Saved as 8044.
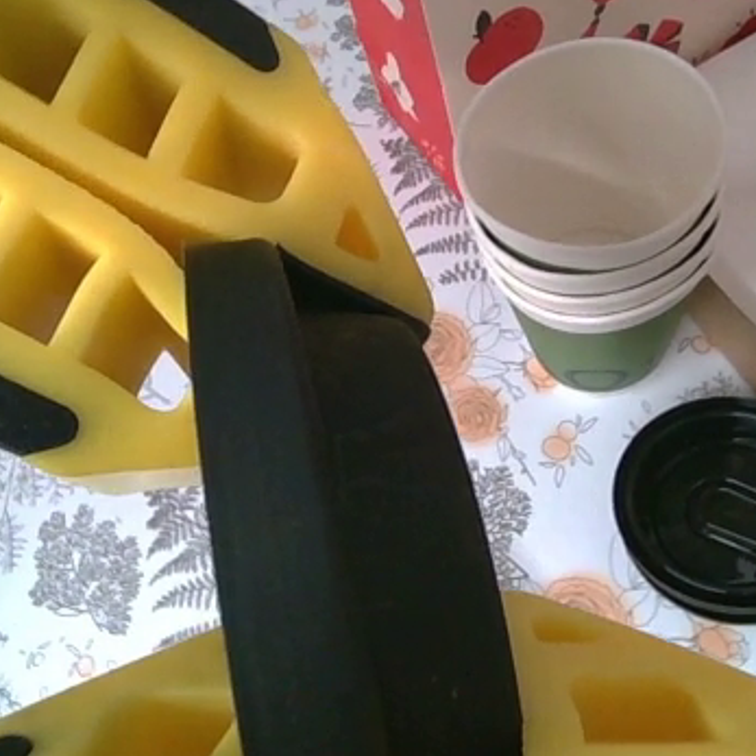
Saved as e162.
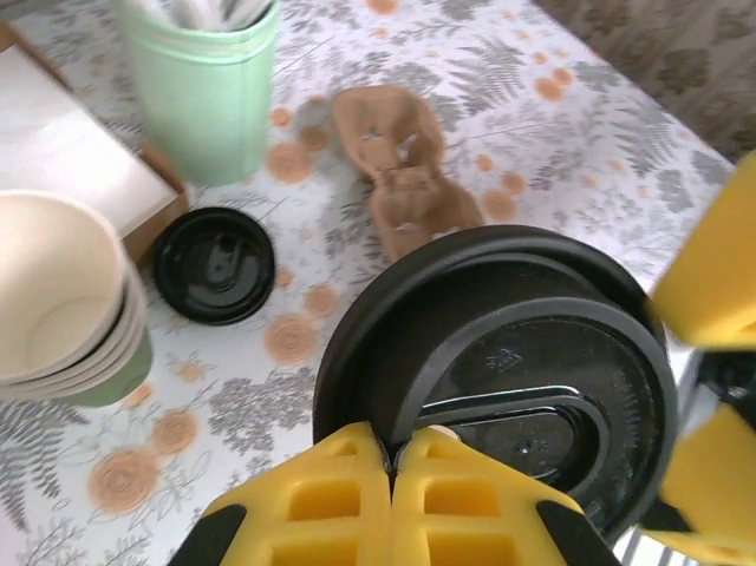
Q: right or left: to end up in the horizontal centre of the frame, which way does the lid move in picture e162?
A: Right.
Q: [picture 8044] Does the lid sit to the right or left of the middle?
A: Right.
